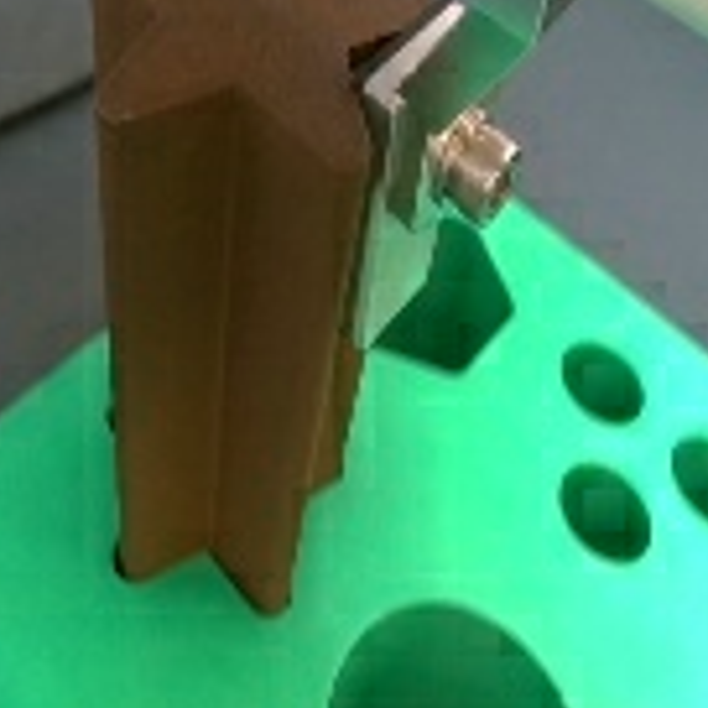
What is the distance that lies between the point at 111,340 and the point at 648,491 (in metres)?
0.139

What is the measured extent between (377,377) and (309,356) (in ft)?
0.286

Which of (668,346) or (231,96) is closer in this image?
(231,96)

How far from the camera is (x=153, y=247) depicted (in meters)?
0.118

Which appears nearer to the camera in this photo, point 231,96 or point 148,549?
point 231,96

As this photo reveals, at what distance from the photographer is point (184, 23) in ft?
0.385

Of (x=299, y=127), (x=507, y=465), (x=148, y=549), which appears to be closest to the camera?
(x=299, y=127)

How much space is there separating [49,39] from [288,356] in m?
0.237

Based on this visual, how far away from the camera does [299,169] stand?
0.363ft

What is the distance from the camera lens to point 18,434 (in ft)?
0.598

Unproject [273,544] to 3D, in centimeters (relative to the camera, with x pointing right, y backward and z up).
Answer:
(-1.6, -15.5, -2.7)

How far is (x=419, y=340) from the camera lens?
27.9 centimetres

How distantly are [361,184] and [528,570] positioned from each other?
0.104 meters

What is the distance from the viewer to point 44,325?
0.857ft

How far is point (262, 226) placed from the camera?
120 millimetres

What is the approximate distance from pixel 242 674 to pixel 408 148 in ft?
0.298

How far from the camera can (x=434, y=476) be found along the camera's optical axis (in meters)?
0.200

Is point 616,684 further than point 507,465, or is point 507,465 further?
point 507,465

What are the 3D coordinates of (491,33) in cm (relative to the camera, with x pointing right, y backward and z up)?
(1.8, -11.0, 3.1)

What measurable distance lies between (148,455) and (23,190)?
180 millimetres

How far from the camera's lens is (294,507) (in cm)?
14.8

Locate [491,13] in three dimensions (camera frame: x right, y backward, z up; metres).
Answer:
(0.017, -0.108, 0.033)

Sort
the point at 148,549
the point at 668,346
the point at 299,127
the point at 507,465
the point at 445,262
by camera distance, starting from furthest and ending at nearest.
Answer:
the point at 445,262 > the point at 668,346 > the point at 507,465 > the point at 148,549 > the point at 299,127
